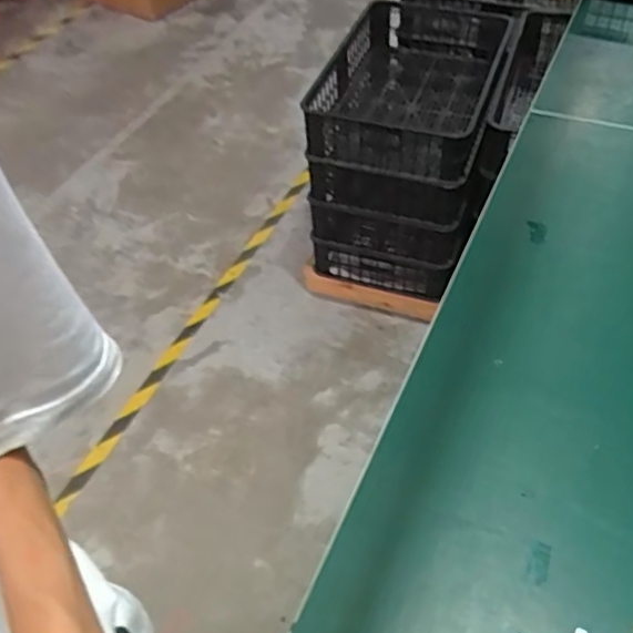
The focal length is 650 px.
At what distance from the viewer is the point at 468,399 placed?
87.0cm

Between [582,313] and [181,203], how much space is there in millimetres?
1767

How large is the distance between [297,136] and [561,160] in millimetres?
1628

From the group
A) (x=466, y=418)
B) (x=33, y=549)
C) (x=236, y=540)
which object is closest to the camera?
(x=33, y=549)

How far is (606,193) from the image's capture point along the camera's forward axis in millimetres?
1109

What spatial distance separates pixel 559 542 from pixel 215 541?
101.5cm

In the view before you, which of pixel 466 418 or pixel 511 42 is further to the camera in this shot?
pixel 511 42

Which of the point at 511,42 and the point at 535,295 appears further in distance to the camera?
the point at 511,42

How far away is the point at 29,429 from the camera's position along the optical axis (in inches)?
15.32

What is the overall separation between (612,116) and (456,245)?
48.0 centimetres

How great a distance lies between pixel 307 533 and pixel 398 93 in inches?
48.59

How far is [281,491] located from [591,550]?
0.989 meters

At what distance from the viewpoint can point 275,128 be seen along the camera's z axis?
8.809ft

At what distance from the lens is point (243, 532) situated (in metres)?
1.533

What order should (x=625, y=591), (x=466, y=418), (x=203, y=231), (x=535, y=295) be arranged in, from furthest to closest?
(x=203, y=231), (x=535, y=295), (x=466, y=418), (x=625, y=591)

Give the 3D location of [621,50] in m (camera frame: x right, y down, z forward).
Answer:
(0.672, -0.584, 1.442)

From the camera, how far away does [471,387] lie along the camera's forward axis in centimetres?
88.6

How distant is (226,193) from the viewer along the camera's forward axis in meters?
2.447

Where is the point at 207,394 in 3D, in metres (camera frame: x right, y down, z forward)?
(-0.302, 0.219, 1.825)

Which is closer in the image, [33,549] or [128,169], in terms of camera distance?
[33,549]

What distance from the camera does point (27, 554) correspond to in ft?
1.172

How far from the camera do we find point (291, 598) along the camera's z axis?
1.421 meters

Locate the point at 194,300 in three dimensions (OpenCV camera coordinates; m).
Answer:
(-0.379, -0.045, 2.071)
